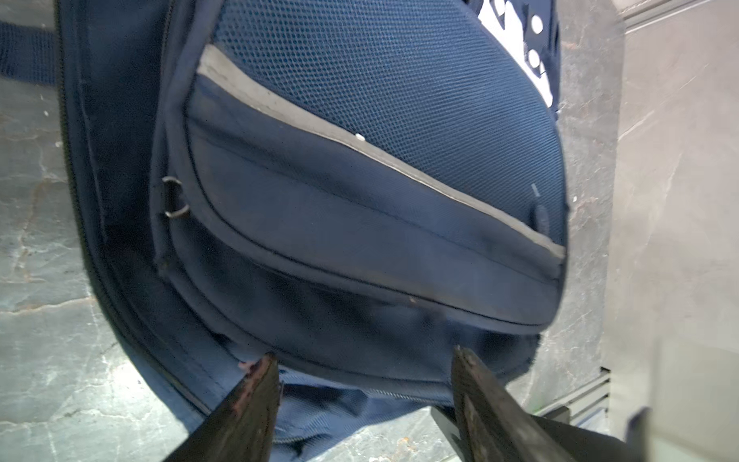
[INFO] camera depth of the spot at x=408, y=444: 288 millimeters
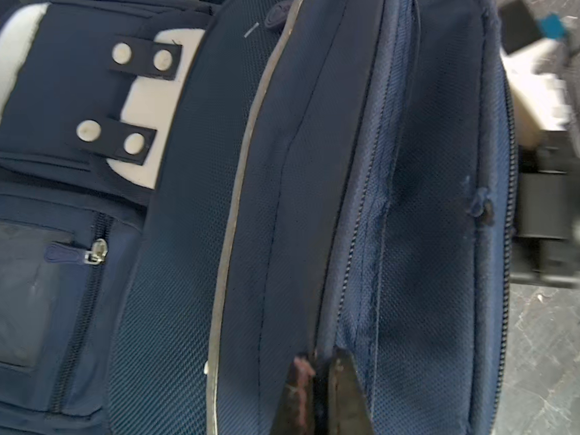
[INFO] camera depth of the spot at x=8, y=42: 288 millimeters
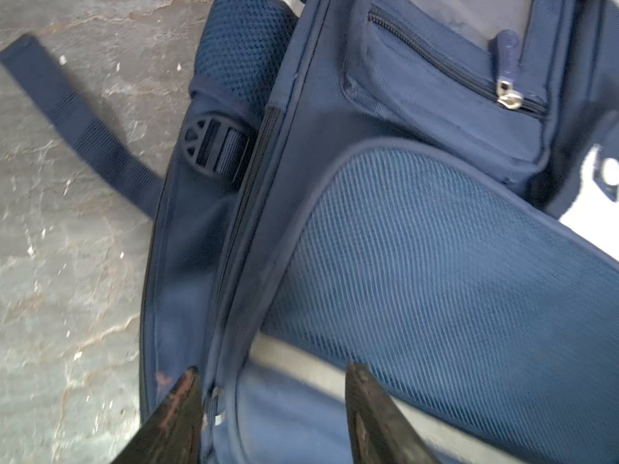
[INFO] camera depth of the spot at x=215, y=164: 141 millimeters
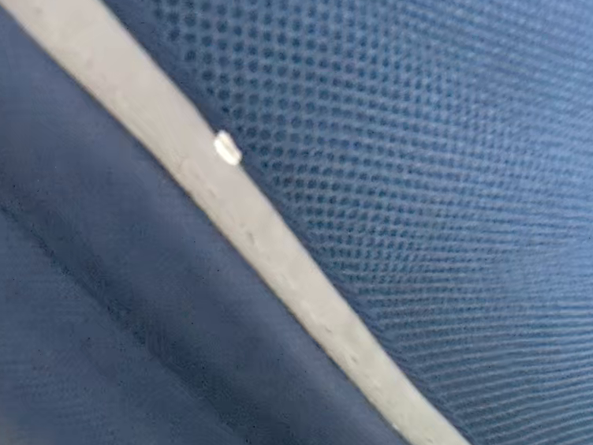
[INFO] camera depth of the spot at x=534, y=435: 126 millimeters
